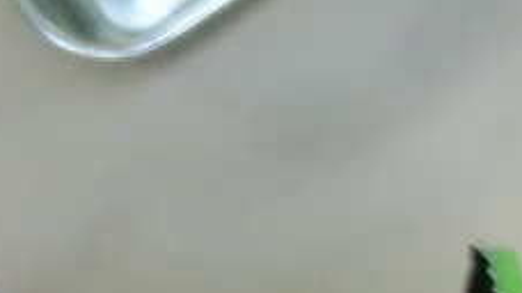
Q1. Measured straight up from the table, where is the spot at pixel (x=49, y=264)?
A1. ~0.0 cm.

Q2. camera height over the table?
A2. ~27.6 cm.

